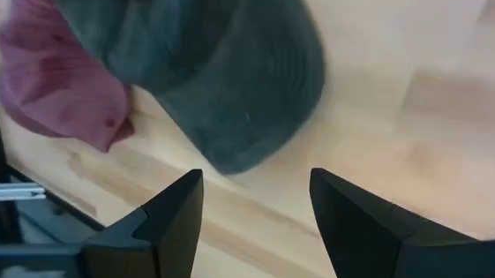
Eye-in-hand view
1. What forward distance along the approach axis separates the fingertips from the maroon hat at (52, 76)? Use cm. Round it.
20
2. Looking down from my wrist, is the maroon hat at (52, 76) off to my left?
yep
